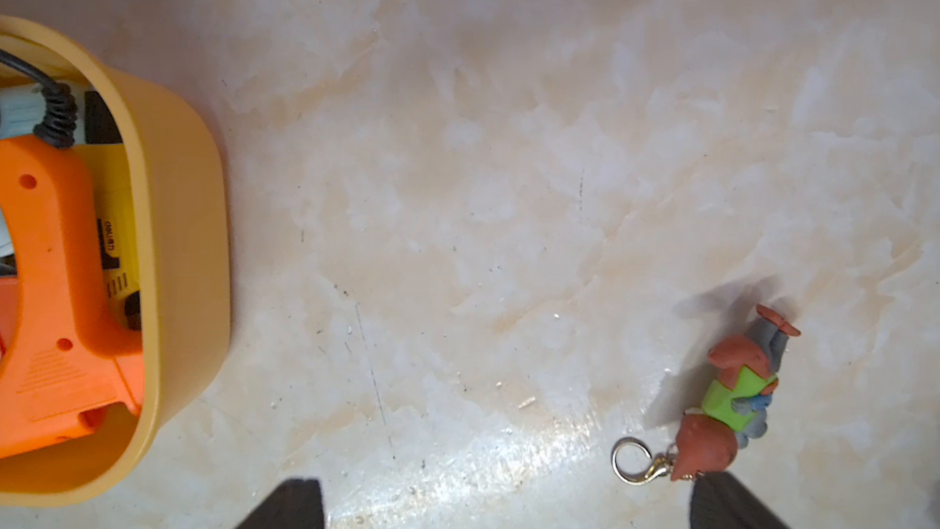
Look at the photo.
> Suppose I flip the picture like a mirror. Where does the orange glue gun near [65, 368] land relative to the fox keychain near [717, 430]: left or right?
right
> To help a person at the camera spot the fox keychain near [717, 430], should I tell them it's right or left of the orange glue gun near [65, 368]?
right
